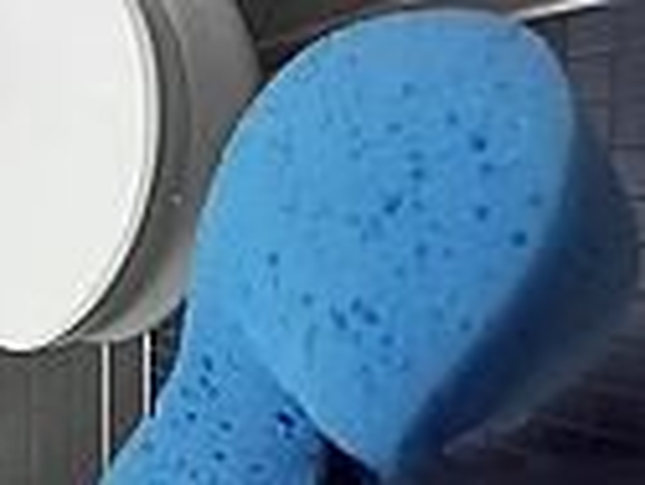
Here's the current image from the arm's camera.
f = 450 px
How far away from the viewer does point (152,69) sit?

~10.0 in

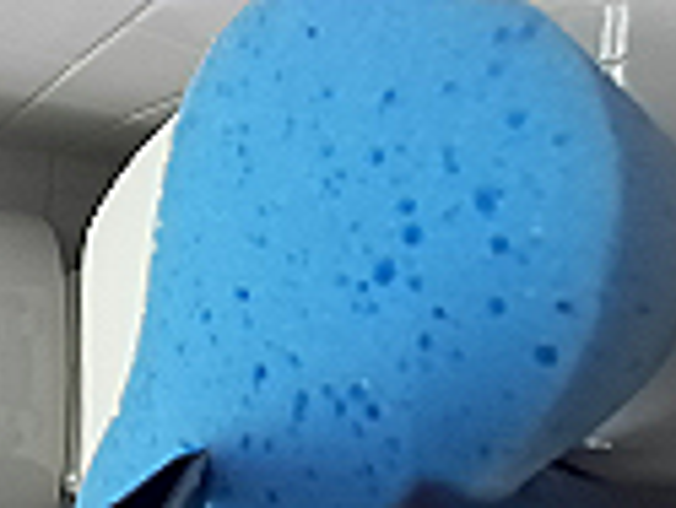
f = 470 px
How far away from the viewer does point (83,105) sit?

~15.5 in

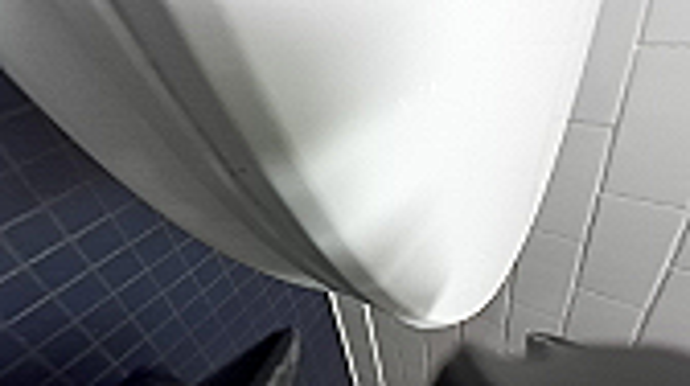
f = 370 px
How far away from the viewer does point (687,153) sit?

~13.8 in

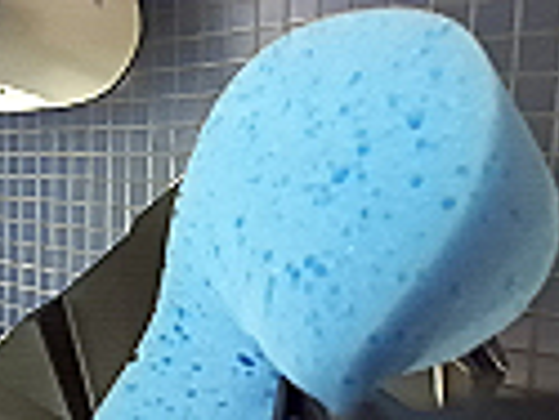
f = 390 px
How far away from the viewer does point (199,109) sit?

~26.8 in

